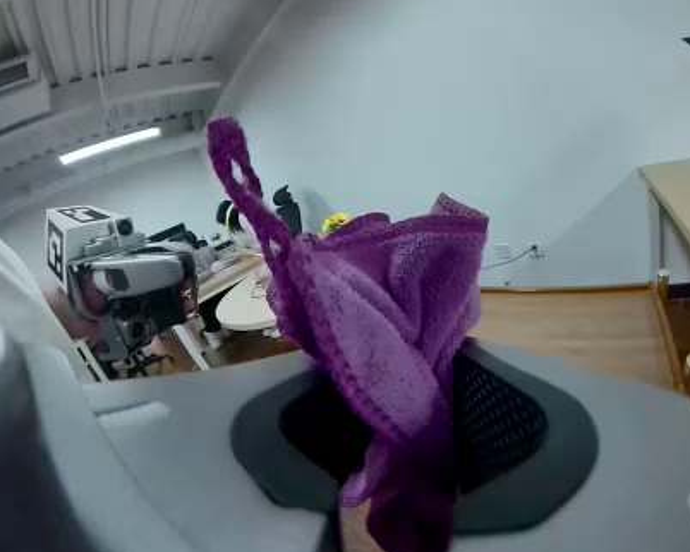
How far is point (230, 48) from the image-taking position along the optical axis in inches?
94.57

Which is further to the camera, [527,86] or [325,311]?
[527,86]

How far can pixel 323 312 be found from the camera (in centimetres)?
7.5

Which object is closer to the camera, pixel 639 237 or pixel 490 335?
pixel 490 335

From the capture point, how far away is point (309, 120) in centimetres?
197.1

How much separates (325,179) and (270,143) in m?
0.979

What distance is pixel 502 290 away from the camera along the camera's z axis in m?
0.593

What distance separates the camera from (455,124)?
1096 mm

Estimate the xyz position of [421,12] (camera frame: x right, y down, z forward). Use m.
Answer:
(0.297, -1.353, 0.868)

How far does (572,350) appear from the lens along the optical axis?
1.148 ft

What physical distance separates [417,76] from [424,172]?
57.1 centimetres

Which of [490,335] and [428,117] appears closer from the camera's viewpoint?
[490,335]

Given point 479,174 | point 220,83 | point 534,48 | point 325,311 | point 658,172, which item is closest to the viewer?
point 325,311

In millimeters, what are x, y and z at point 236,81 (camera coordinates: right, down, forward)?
(-1487, -2215, 2632)

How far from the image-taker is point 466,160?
1.166 metres

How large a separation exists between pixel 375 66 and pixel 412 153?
61.3 centimetres

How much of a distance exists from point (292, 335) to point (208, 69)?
3828 mm

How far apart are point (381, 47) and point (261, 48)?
1614mm

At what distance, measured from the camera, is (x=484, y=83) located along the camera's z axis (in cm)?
86.6

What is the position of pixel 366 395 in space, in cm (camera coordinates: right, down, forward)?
(0.5, 3.6, 7.8)

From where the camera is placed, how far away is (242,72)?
2439mm

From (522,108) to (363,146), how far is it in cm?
111.5

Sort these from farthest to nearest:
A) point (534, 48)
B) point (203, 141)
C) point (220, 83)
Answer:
point (203, 141), point (220, 83), point (534, 48)
